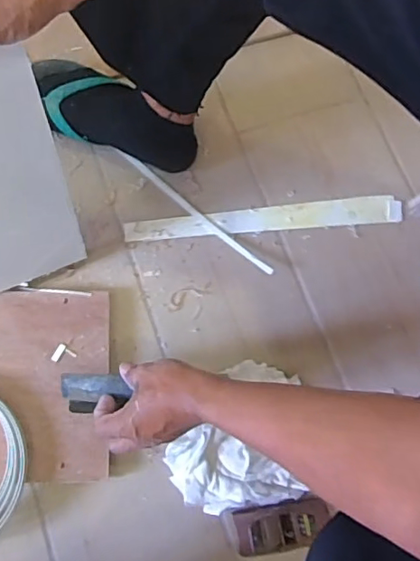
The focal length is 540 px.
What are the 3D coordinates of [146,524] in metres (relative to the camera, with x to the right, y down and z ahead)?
(-0.077, 0.286, 0.642)

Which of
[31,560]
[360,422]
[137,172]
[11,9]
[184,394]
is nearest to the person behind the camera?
[11,9]

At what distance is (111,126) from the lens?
70.4 cm

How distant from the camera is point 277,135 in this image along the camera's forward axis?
78.5cm

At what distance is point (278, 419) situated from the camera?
0.412 metres

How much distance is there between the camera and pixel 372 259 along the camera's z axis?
0.761 m

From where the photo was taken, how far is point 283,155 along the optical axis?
78.1 cm

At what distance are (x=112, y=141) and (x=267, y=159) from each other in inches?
8.72

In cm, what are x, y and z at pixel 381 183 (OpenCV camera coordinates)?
(23.4, -13.6, 78.7)

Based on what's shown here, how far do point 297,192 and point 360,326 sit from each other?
198mm

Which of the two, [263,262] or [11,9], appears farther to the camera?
[263,262]

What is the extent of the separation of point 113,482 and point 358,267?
0.421m

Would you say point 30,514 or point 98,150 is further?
point 98,150

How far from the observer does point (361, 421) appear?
359 millimetres

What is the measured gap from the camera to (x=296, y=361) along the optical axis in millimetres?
704

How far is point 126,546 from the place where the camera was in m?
0.631

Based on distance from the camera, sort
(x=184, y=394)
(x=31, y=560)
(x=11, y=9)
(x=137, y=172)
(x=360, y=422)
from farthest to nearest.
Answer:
(x=137, y=172) → (x=31, y=560) → (x=184, y=394) → (x=360, y=422) → (x=11, y=9)

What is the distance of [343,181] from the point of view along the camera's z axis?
0.783 meters

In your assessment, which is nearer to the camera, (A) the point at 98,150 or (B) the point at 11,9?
(B) the point at 11,9

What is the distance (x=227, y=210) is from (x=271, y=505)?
1.217 ft

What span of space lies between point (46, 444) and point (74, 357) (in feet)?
0.346

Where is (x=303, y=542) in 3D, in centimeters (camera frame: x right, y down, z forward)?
(10.0, 29.2, 63.6)

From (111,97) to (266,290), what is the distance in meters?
0.329
